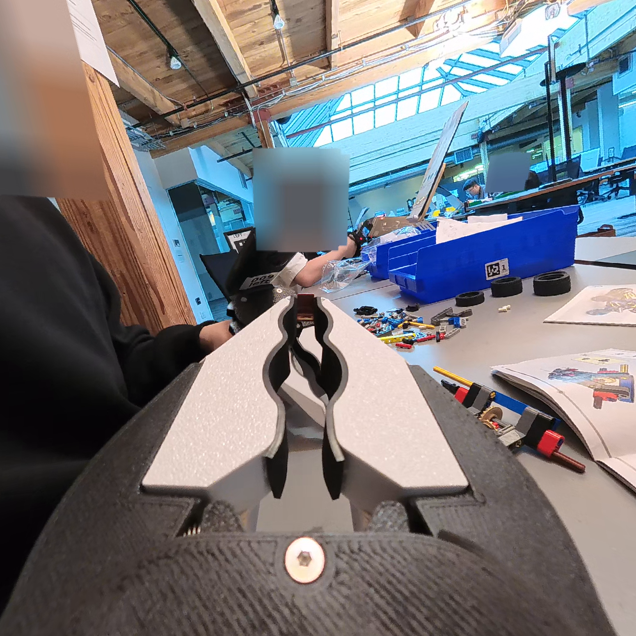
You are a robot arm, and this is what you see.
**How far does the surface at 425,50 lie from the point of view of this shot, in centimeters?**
486.9 cm.

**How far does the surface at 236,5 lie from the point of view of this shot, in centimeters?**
357.1 cm.

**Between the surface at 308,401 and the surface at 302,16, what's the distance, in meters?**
5.208 m.

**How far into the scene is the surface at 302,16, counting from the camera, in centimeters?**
404.0 cm.

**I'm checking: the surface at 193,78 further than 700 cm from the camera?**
No.

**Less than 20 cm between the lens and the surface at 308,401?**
No.

